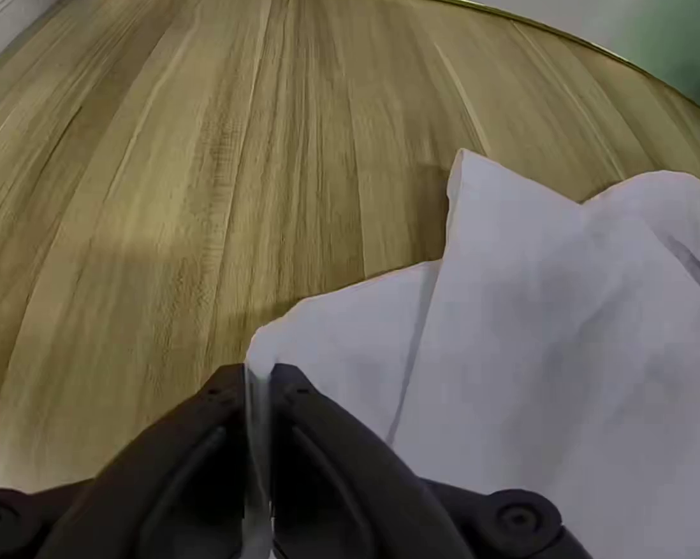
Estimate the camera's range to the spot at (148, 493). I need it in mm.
Roughly 52 millimeters from the viewpoint.
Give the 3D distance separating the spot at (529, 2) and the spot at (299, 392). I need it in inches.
I get 21.7 inches.
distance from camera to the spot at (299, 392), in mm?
Close to 94 millimeters.
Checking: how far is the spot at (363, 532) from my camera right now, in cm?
Roughly 5.4 centimeters from the viewpoint.
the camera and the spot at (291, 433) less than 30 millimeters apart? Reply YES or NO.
NO
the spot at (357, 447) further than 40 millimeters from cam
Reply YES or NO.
YES
